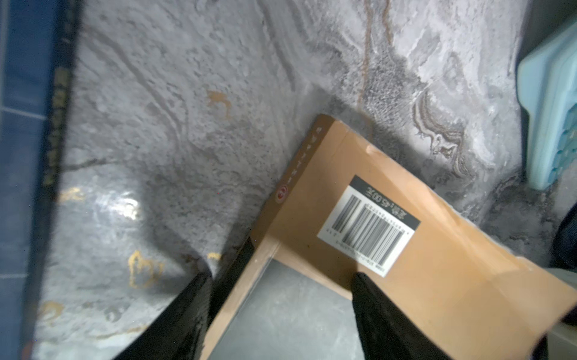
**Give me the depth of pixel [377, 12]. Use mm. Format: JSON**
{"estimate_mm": 92}

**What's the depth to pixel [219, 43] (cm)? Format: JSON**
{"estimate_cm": 7.5}

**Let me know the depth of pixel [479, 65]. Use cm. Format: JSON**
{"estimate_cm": 12.1}

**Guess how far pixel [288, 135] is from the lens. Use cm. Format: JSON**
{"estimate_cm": 9.3}

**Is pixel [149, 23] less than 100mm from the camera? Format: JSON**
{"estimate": true}

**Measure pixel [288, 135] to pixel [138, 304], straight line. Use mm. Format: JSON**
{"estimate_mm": 97}

